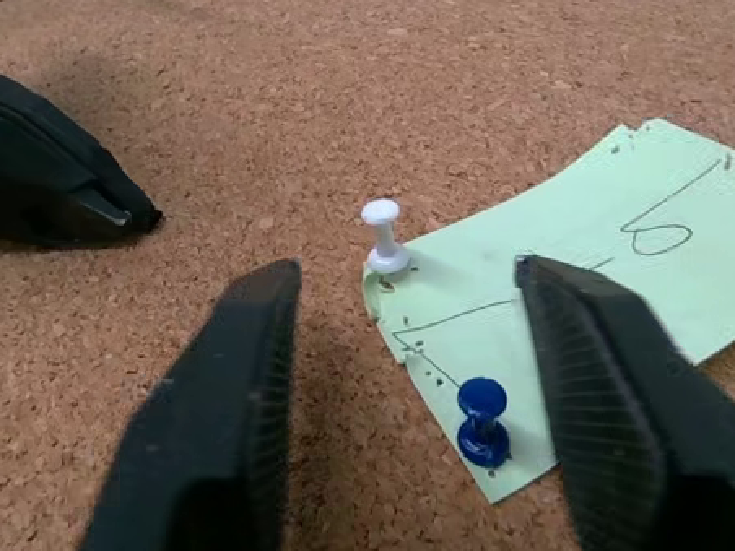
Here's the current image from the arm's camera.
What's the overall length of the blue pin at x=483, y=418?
around 1.4 centimetres

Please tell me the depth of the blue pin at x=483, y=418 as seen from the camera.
around 8.8 centimetres

